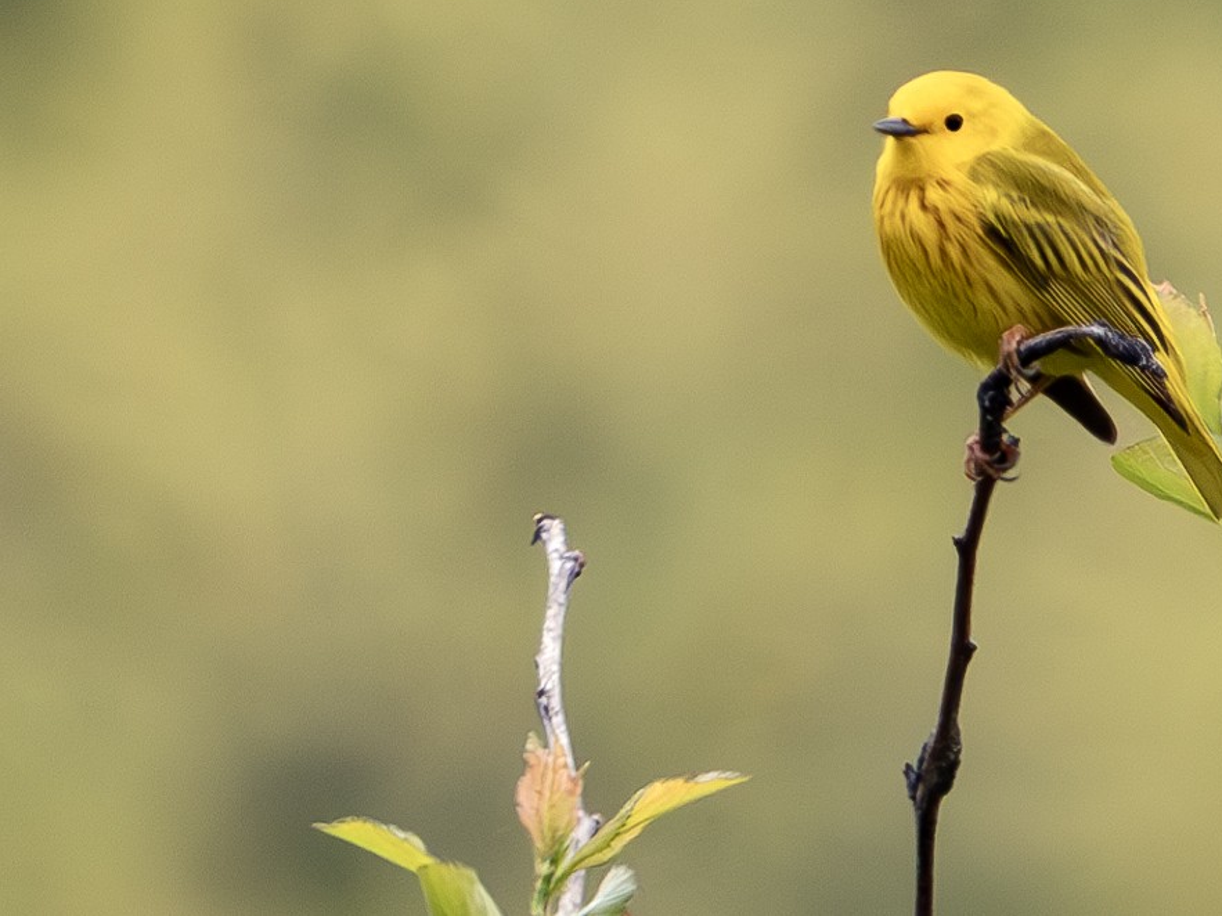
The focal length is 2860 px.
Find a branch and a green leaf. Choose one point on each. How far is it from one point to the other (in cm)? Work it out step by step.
Branch: pixel (552, 675), depth: about 62.7 cm
Green leaf: pixel (646, 814), depth: about 57.7 cm
Difference in the image plane: about 3.3 cm
Depth difference = 62.7 - 57.7 = 5.0 cm
Straight-line distance = sqrt(difference in the image plane^2 + depth difference^2) = sqrt(3.3^2 + 5.0^2) = 6.0 cm
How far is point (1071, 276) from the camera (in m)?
0.94
